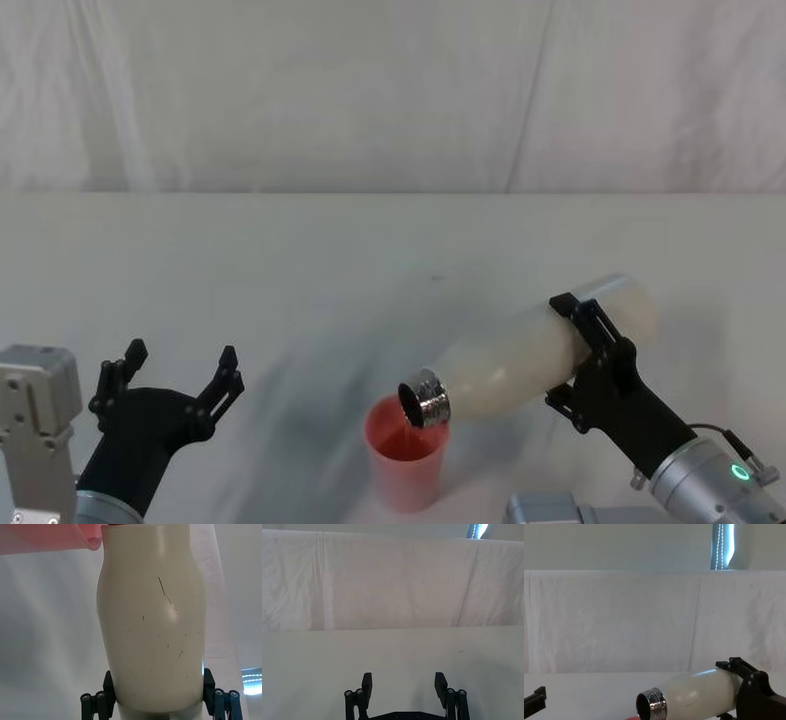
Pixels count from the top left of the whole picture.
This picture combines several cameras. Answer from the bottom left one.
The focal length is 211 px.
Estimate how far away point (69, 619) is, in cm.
25.9
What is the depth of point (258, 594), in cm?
70.6
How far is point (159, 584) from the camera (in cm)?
10.3
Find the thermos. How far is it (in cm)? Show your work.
Pixel: (151, 621)
Edge pixels: (97, 596), (204, 596)
Apparent span = 204 - 97 = 107 px
True span: about 5.9 cm
Depth = focal length * true span / apparent span = 211 * 5.9 / 107 = 11.6 cm
